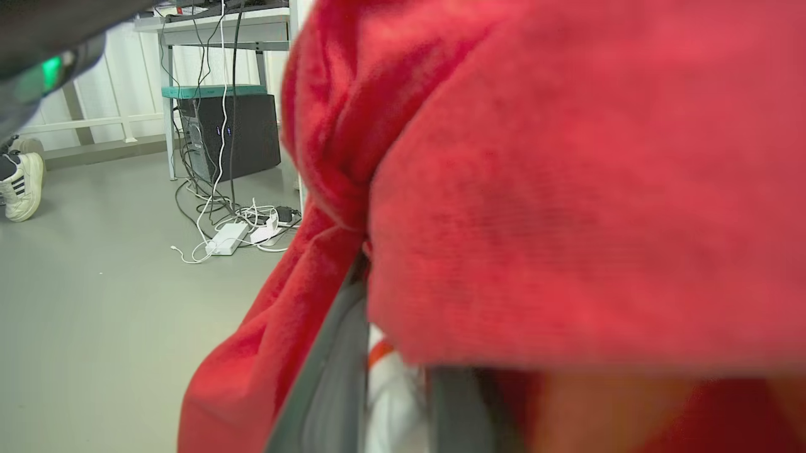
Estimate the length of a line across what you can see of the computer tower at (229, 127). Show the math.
Real size ≈ 47.7 cm
Edge pixels: (226, 97), (235, 177)
Size in the image = √((235 - 226)² + (177 - 97)²) = 81 px
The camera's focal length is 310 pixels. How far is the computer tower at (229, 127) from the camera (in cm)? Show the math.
Distance = focal length · real size / size in the image = 310 · 47.7 / 81 = 182.6 cm
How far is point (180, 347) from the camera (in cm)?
75.8
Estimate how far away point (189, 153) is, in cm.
179.3
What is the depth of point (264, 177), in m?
2.029
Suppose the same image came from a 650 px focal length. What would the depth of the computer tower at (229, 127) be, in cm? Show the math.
Distance = focal length · real size / size in the image = 650 · 47.7 / 81 = 382.8 cm
